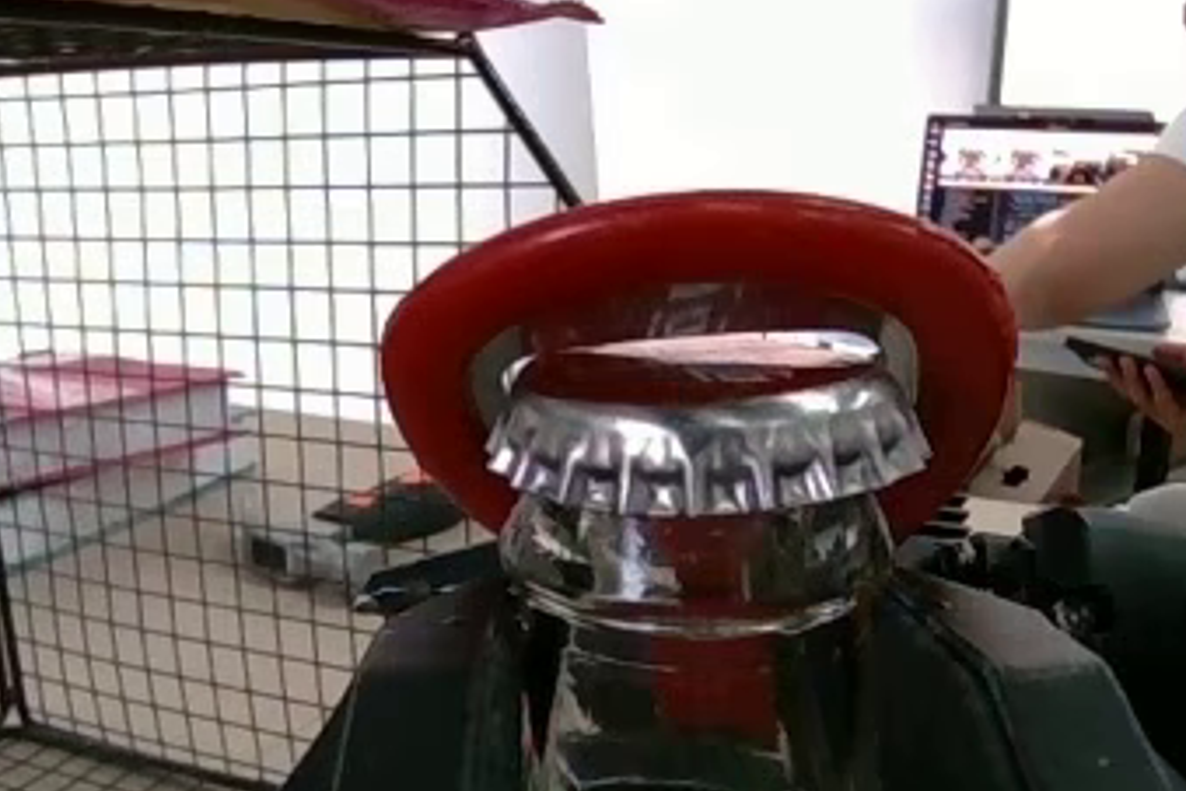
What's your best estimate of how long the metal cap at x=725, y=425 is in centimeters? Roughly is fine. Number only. 3
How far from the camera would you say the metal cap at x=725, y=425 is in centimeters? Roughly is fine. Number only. 8
